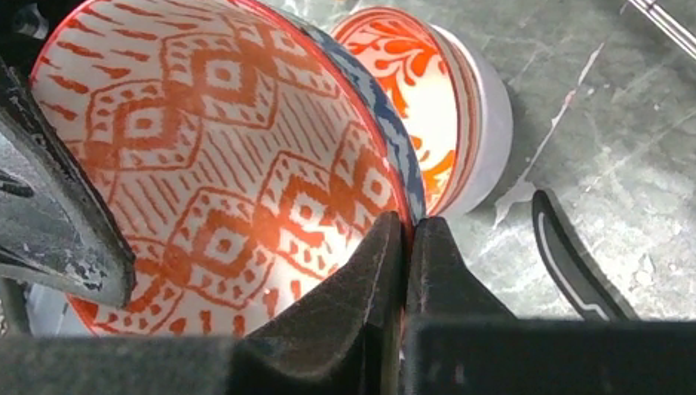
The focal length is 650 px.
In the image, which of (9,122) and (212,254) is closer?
(9,122)

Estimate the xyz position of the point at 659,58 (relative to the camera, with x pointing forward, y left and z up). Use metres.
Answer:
(0.287, -0.149, 0.066)

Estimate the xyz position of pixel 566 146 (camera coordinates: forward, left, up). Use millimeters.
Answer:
(325, -114, 27)

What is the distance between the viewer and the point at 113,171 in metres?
0.186

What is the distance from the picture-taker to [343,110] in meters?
0.166

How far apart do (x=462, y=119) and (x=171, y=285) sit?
151mm

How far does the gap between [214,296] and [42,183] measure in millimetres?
54

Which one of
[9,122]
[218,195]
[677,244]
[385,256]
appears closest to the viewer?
[385,256]

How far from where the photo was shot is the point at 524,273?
1.129 feet

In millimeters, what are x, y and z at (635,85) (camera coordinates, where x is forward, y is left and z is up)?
(296, -141, 54)

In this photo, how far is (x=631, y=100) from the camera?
0.978 ft

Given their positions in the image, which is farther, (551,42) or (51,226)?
(551,42)

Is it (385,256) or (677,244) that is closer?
(385,256)

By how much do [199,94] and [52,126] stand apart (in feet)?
0.123

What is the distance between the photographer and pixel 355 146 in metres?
0.168

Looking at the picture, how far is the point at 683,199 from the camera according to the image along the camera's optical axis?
11.00 inches

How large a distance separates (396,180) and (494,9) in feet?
0.854

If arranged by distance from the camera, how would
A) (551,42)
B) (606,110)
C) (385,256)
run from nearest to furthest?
(385,256) → (606,110) → (551,42)

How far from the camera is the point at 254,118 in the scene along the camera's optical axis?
7.06 inches

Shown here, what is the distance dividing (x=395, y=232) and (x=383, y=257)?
17mm

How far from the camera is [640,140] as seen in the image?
0.295 metres

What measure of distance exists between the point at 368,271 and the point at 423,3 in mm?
329

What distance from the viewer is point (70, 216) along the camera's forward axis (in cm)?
16.6
